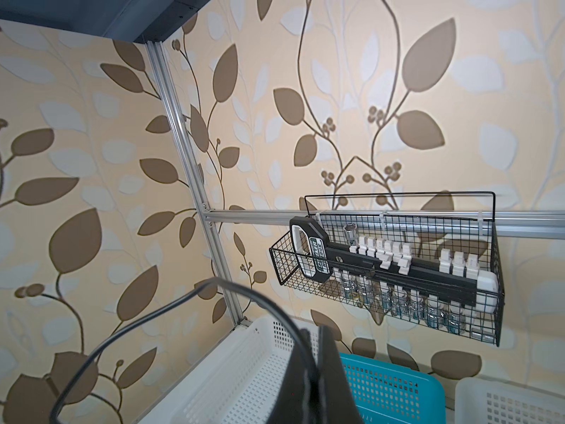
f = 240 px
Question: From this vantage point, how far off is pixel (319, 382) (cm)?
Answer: 6.6 centimeters

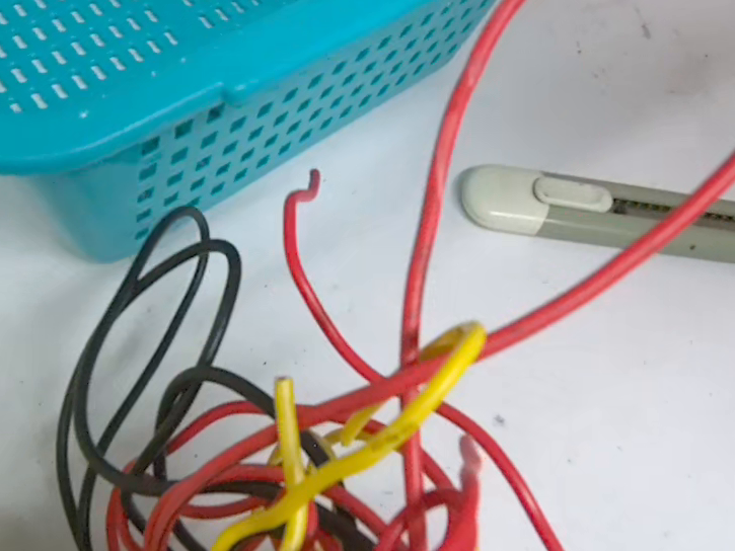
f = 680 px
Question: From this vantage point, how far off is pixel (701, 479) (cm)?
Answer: 25.0 centimeters

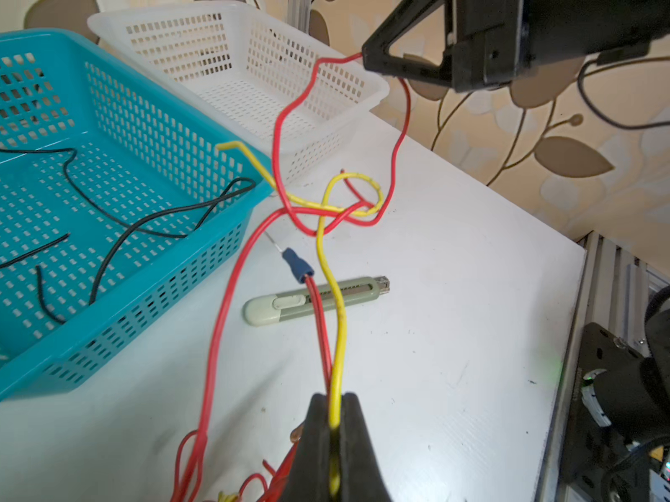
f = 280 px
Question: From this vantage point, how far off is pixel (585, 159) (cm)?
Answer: 45.6 centimeters

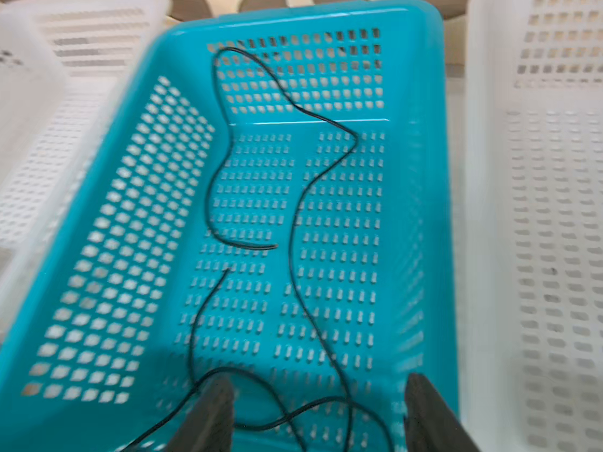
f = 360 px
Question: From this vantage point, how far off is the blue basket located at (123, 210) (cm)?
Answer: 29.8 centimeters

